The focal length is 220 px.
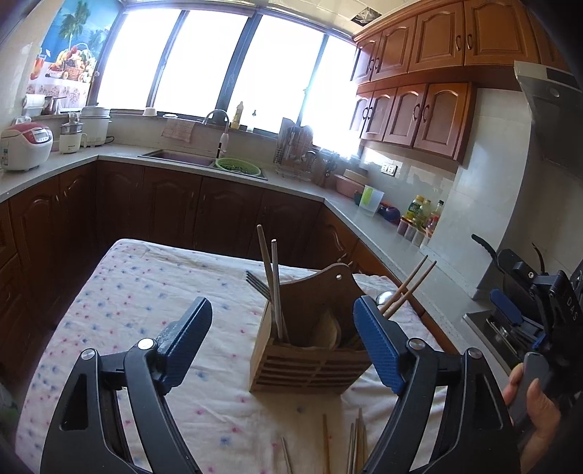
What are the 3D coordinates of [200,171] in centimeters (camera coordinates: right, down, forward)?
(-42.9, -36.3, 111.4)

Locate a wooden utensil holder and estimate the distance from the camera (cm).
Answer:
[310,361], 22.0 cm

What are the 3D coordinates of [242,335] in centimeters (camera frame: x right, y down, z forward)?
(-6.1, 15.4, 33.7)

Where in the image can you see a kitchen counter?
(368,226)

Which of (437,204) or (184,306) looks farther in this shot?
(437,204)

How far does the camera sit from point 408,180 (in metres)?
1.32

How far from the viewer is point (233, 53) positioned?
1372mm

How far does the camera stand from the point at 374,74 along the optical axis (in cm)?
113.8

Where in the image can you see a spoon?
(383, 298)

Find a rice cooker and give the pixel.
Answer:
[26, 146]

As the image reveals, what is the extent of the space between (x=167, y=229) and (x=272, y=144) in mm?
981

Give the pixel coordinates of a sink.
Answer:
(175, 159)

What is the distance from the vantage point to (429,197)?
1114mm

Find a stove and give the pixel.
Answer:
[507, 328]

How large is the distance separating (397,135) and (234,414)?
1398mm

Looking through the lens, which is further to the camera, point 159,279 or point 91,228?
point 91,228

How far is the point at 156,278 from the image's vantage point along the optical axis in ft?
1.27

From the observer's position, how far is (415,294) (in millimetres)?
557

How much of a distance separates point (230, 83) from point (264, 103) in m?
0.34

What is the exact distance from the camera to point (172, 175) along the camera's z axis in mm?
1093

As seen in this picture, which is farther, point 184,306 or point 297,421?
point 184,306

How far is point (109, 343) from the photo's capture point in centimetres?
22.5

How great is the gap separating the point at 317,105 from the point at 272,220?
3.884 ft
